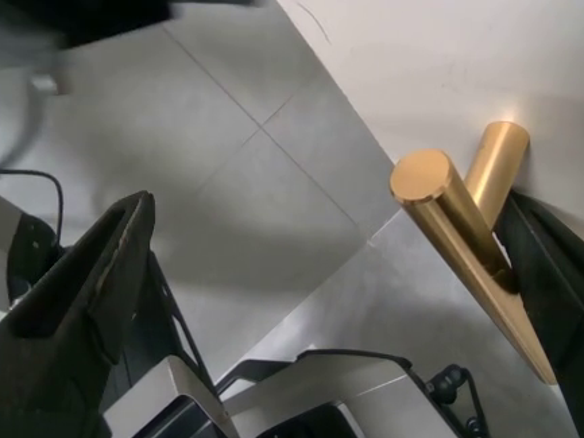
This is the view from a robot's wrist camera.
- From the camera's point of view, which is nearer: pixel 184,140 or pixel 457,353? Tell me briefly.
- Looking at pixel 184,140 and pixel 457,353, the camera sits closer to pixel 184,140.
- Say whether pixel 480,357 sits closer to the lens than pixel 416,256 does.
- yep
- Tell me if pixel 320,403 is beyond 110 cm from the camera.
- nope
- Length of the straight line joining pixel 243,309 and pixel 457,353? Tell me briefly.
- Measured point to point, pixel 243,309 and pixel 457,353 are 46 cm apart.
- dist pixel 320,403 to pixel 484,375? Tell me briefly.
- The Euclidean distance from pixel 320,403 to pixel 484,375 measures 27 cm.
